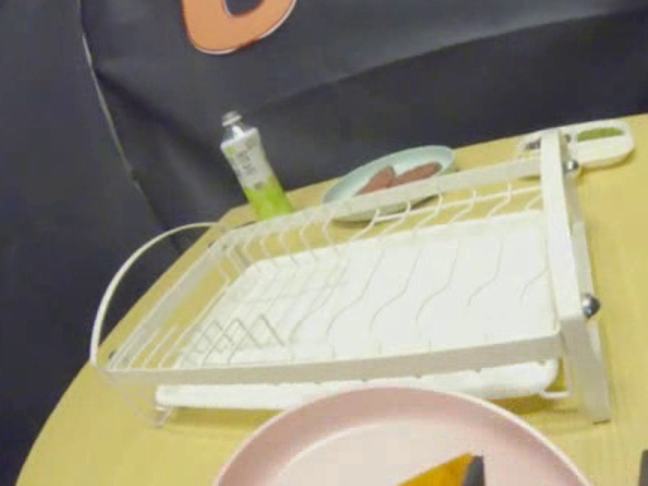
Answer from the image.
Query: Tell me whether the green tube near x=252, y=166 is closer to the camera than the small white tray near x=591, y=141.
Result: No.
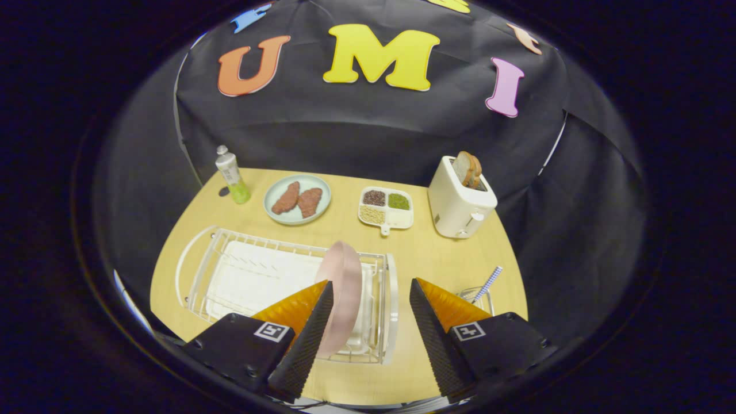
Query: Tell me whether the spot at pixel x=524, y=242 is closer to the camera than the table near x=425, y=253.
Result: No.
